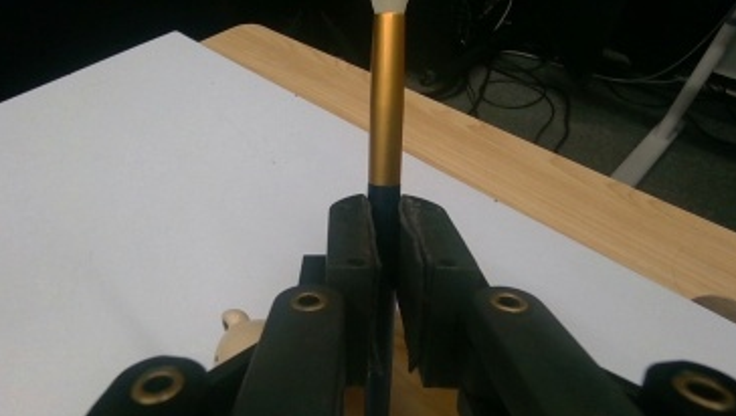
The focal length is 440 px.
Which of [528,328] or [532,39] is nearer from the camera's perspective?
[528,328]

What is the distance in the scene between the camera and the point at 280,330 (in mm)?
65

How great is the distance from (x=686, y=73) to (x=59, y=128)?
1.789m

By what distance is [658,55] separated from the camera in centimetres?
158.4

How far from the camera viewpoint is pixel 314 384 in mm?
55

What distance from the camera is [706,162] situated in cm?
140.2

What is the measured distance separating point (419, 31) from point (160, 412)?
1557 mm

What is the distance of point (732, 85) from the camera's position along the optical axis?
61.67 inches

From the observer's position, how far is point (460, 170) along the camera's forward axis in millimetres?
353

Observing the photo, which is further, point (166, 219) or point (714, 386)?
point (166, 219)

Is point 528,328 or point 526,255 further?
point 526,255

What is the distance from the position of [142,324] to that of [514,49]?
6.017ft

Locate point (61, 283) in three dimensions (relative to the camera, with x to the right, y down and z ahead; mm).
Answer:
(-185, 46, 254)

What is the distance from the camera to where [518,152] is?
1.211ft

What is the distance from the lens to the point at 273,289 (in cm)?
25.3

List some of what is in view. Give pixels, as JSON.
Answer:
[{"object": "brush", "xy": [387, 97]}]

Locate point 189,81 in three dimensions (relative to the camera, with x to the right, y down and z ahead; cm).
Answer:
(-17.0, -12.0, 41.0)

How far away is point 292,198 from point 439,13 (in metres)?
1.309
